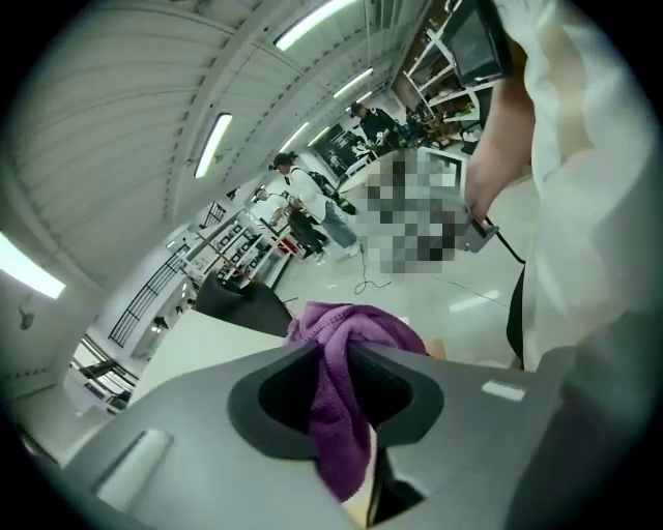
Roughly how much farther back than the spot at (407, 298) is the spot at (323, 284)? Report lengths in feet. The spot at (323, 284) sits deeper in the scene than the spot at (407, 298), by 3.3 feet.
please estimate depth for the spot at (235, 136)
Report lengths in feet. The spot at (235, 136) has a depth from the camera of 7.6 feet.
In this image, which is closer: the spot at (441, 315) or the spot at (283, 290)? Out of the spot at (441, 315) and the spot at (283, 290), closest to the camera is the spot at (441, 315).
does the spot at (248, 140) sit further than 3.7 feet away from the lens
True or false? true
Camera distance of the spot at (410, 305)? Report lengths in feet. The distance from the camera to the spot at (410, 305) is 3.8 feet.
